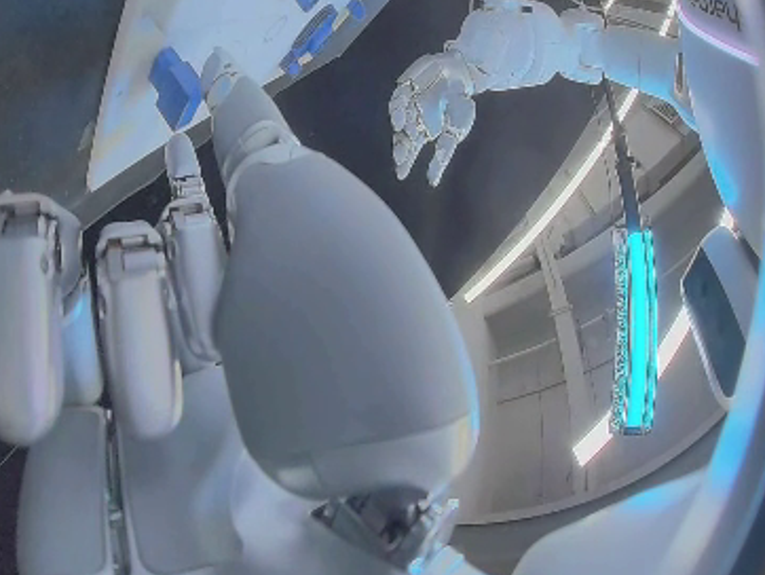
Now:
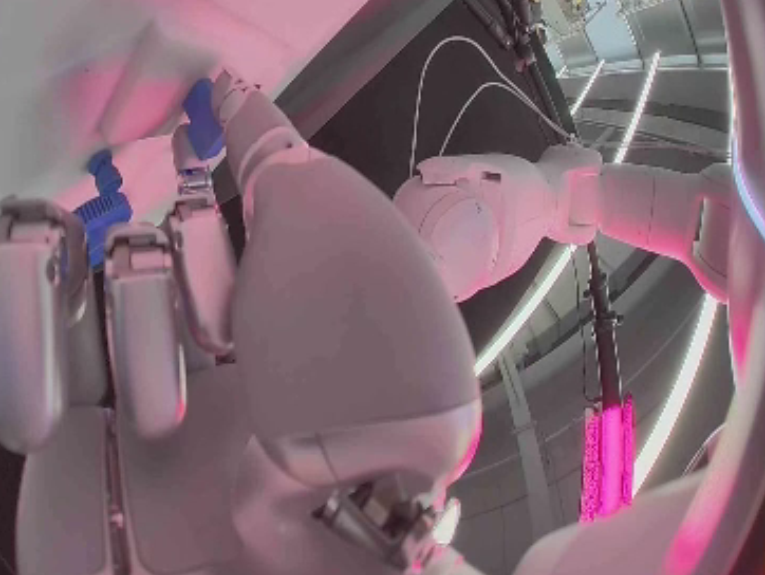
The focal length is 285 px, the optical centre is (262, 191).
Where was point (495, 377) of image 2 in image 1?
[533, 266]
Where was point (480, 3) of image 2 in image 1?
out of view
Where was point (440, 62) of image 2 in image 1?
out of view
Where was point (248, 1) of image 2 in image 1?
out of view
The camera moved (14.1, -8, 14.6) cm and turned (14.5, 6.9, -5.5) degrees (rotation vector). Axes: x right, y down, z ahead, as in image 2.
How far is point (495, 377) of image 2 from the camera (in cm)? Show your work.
Same point in image 1: (533, 266)
Lens distortion: too large to triangulate
Depth by eye: about 189.6 cm
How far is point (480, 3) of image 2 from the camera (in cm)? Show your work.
Same point in image 1: out of view, so can't triangulate
Depth by eye: about 47.8 cm
